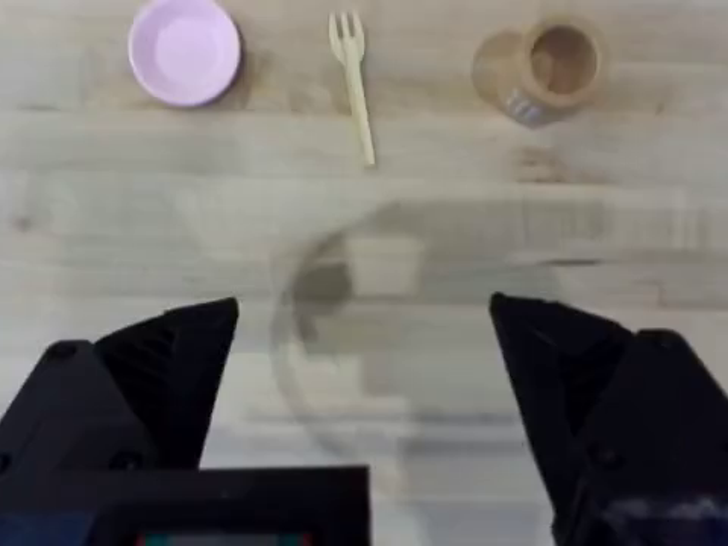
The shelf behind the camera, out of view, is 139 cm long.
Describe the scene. A black gripper is held over a pale wooden surface with a shadow on it. Along the top of the view are a small pinkish-purple dish, a pale fork and a round tan container.
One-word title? Tabletop
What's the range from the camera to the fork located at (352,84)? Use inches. 15.9 in
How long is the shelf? 139 cm long
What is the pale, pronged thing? It is a fork, possibly a wooden one.
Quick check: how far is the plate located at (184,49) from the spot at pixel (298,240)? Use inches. 6.3 in
